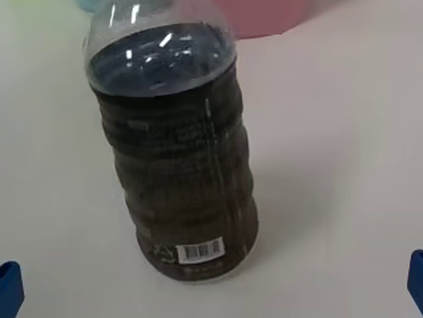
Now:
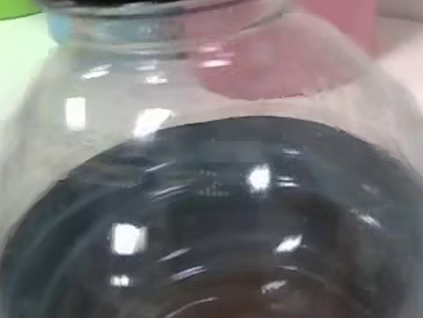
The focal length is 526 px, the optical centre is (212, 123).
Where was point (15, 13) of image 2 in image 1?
out of view
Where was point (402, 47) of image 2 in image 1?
[332, 8]
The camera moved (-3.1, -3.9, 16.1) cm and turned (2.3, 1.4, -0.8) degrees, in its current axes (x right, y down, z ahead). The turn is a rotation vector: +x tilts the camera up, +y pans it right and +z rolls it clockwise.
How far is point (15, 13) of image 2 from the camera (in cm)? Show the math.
Same point in image 1: out of view, so can't triangulate
Estimated depth ≈ 54.6 cm
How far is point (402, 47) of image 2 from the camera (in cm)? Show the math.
Same point in image 1: (332, 8)
Lens distortion: small
With the camera's turn undone = (332, 8) rotated by (-2.3, -1.4, 0.8) degrees = (319, 32)
Shift in x = 319 - 402 = -83 px
Pixels from centre = 319 - 212 = 107 px
Depth = (focal length * move right - pixels from centre * move ahead) / shift = (526 * (-3.1) - 107 * 16.1) / (-83) = (-1630.6 - 1722.7) / (-83) = -3353.3 / (-83) = 40.4 cm
